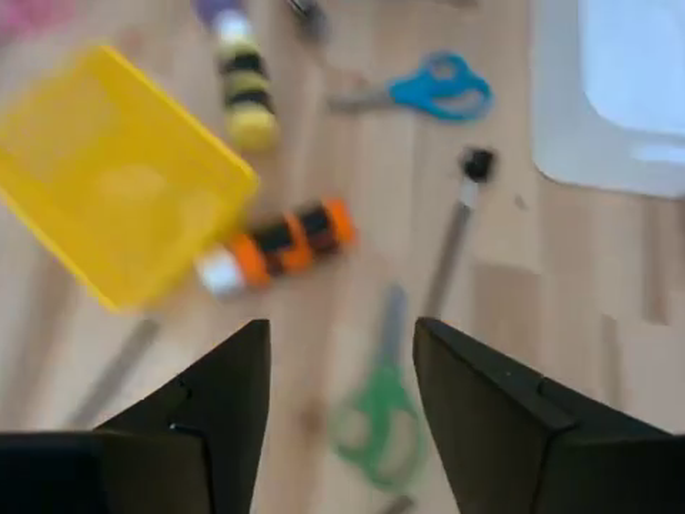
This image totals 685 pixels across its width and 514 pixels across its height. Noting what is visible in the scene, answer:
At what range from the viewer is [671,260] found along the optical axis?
0.339 meters

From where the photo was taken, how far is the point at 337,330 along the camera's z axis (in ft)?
0.993

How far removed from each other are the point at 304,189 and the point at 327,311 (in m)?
0.091

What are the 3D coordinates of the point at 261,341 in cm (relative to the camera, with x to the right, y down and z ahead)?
(-1.6, 1.7, 9.0)

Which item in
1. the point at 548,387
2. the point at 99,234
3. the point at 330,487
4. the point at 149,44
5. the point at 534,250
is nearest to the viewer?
the point at 548,387

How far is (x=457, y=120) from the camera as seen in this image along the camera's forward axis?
0.362m

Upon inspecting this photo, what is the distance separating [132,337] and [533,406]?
0.277 m

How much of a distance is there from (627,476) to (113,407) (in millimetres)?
292

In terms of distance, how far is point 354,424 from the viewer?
285mm

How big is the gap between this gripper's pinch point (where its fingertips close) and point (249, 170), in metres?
0.183

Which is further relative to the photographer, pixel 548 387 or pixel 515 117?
pixel 515 117

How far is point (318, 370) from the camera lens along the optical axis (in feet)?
0.964

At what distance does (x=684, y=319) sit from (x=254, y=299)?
289mm

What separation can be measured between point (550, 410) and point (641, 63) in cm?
42.6

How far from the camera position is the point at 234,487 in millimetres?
71

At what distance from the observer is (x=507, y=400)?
6.9cm

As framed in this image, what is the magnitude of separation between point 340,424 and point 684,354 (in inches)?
9.13

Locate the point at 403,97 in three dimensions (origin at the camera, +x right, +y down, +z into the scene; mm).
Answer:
(45, -120, 355)

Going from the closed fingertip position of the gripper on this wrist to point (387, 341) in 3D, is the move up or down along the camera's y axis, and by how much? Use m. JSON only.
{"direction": "down", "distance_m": 0.035}

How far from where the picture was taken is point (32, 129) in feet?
0.934

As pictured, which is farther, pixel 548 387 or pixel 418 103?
pixel 418 103

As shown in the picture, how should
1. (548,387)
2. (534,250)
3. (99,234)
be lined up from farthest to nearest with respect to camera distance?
(534,250) > (99,234) > (548,387)

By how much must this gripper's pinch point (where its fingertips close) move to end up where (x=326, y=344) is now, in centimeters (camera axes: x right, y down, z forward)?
(-1.3, 3.7, 18.9)

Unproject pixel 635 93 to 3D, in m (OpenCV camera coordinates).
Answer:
(0.230, -0.129, 0.381)

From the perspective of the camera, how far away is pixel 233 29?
0.335m

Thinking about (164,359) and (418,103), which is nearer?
(164,359)

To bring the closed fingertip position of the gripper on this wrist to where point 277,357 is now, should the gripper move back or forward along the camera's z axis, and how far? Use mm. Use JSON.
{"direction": "forward", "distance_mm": 184}
